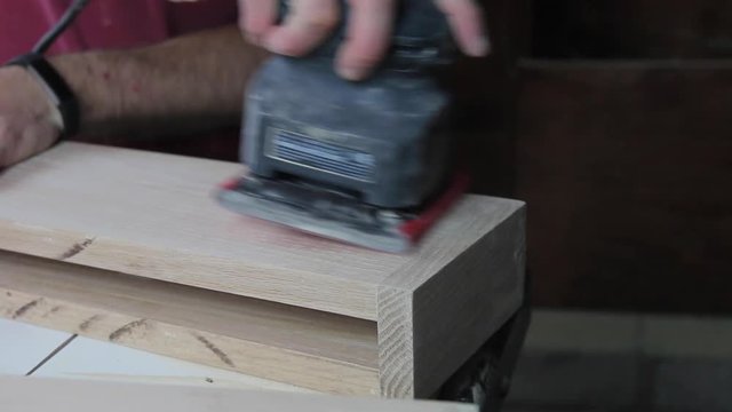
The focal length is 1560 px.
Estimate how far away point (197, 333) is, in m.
0.77
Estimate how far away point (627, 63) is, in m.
1.44
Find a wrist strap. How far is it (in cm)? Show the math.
Location: (53, 89)
Edge pixels: (28, 54), (78, 131)
Size in the image = √((78 − 28)² + (131 − 54)²) = 92 px
True size ≈ 5.8 cm
Distance = focal length × true size ÷ size in the image = 1560 × 5.8 ÷ 92 = 98.3 cm
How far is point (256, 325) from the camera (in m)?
0.77
